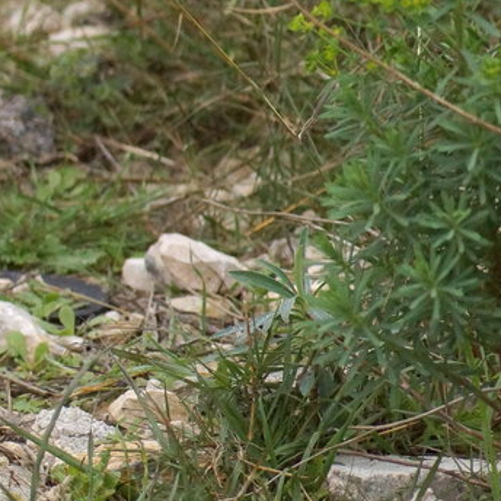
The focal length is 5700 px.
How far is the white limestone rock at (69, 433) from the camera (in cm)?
304.8
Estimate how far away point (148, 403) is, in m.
3.059
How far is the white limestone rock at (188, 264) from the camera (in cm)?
326.1
